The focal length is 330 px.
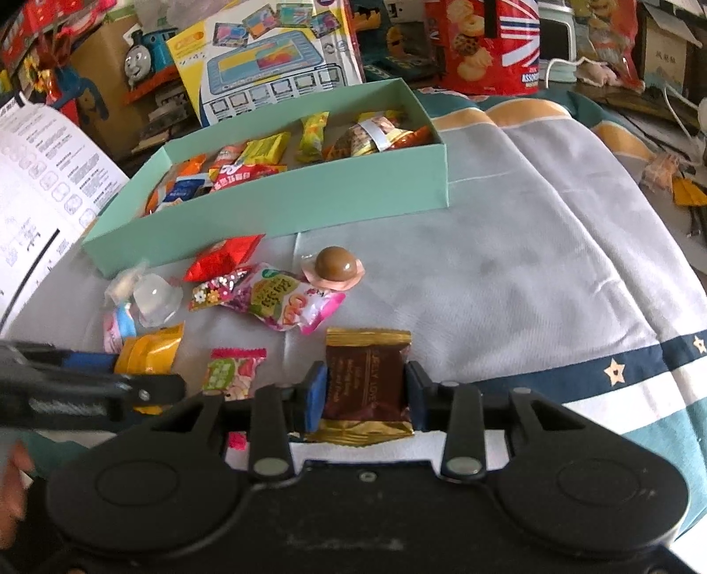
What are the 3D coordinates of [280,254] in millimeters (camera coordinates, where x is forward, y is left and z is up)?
(257, 69, 29)

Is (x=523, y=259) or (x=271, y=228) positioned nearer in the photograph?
(x=523, y=259)

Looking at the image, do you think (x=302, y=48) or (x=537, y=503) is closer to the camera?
(x=537, y=503)

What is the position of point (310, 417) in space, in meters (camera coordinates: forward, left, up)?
(0.099, 0.018, -0.041)

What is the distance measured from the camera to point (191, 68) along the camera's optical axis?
40.6cm

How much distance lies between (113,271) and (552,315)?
413mm

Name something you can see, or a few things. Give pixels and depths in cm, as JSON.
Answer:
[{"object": "brown dome sweet", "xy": [336, 265], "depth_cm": 21.9}]

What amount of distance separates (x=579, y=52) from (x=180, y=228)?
2.620 ft

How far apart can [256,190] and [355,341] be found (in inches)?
6.03

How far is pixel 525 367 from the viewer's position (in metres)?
0.16

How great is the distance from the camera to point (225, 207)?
0.810 ft

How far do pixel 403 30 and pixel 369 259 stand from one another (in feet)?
2.86

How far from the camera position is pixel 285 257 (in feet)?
0.83

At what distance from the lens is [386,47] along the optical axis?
57.5cm

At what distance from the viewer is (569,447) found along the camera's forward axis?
0.05 meters

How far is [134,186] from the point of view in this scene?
0.35 metres

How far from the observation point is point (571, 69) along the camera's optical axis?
452 mm

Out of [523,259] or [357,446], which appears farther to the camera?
[523,259]
